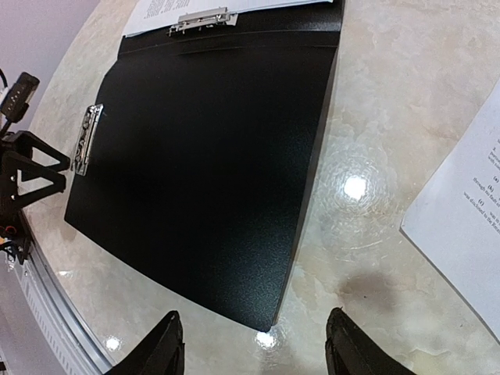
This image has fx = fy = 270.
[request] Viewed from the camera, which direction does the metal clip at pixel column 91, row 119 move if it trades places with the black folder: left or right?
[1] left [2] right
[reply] 2
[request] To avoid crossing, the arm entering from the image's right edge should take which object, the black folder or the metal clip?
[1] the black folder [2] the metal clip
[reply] 1
